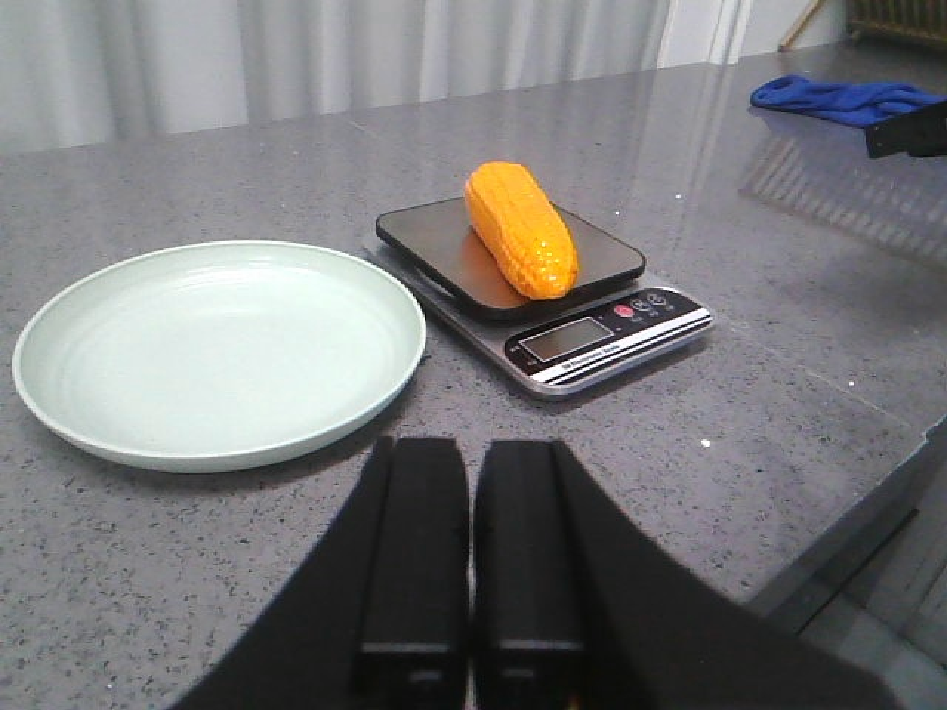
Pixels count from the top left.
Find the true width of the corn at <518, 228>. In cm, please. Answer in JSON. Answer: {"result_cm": 4.7}
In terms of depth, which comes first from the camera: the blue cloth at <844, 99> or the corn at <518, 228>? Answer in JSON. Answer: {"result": "corn"}
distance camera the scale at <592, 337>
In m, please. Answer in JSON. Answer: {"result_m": 0.411}
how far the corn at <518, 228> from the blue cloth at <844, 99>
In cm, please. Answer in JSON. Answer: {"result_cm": 73.6}
